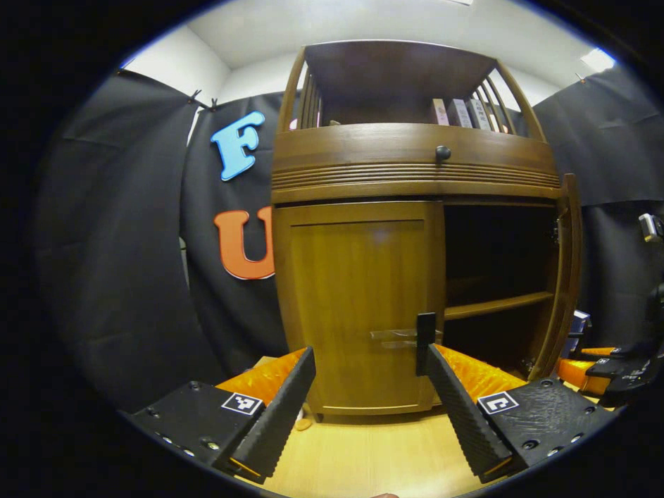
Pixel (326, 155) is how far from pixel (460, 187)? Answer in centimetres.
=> about 20.4 cm
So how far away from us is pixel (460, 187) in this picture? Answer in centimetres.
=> about 27.9 cm
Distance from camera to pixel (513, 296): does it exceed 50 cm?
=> nope
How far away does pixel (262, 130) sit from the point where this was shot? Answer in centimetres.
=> about 76.5 cm
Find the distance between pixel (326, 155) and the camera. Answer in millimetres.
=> about 303 mm
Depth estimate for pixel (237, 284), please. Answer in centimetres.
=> about 79.3 cm
